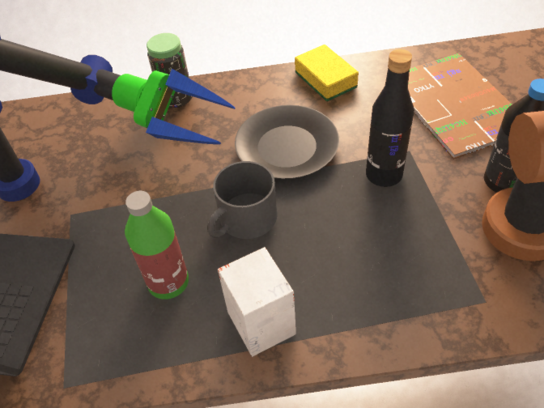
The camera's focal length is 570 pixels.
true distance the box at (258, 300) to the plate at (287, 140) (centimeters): 39.7
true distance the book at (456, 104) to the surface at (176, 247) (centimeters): 57.7
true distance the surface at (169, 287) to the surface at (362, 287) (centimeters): 27.1
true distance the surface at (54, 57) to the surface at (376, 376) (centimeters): 64.9
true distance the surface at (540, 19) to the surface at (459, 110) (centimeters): 162.6
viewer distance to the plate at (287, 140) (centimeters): 99.9
